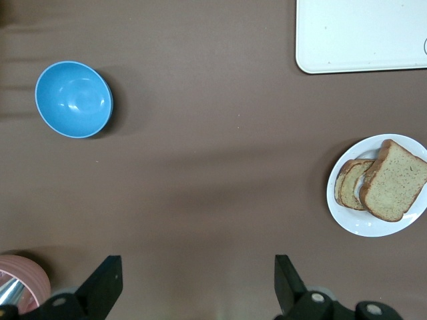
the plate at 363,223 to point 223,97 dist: 404 millimeters
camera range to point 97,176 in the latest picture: 548 millimeters
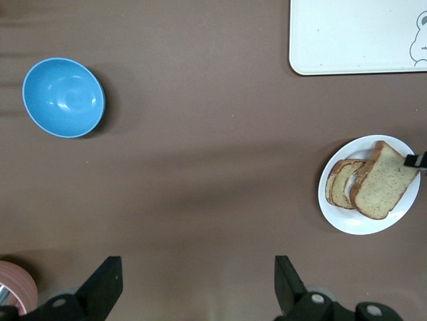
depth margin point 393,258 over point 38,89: 173 millimeters
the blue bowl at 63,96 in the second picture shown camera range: 481 millimeters
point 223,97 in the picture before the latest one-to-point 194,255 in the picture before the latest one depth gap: 82 millimeters
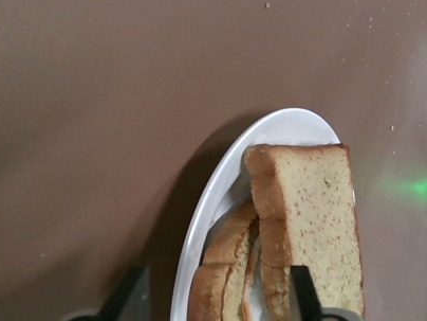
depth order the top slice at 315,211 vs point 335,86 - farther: point 335,86
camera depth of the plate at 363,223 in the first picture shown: 558 millimeters
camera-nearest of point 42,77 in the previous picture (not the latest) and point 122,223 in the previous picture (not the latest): point 42,77 in the previous picture (not the latest)
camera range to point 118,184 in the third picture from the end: 552 millimeters
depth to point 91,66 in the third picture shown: 195 millimeters
